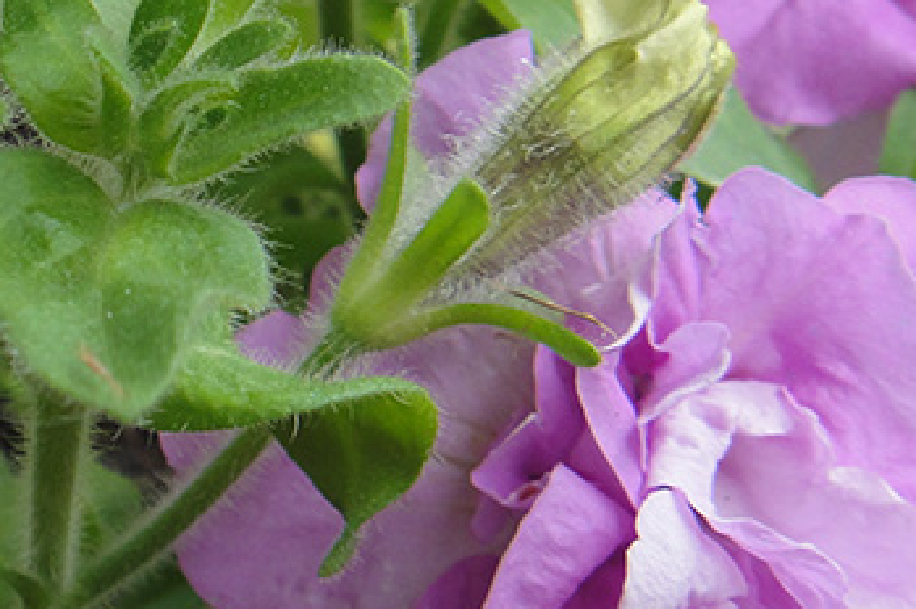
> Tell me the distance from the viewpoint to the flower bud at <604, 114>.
As far as I can tell, the flower bud at <604, 114> is 0.211 m from the camera.
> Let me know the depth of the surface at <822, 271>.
The z-distance from the camera to the surface at <822, 271> is 0.217 m.
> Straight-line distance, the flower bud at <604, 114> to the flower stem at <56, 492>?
Taking depth into account, the flower bud at <604, 114> and the flower stem at <56, 492> are 0.062 m apart.
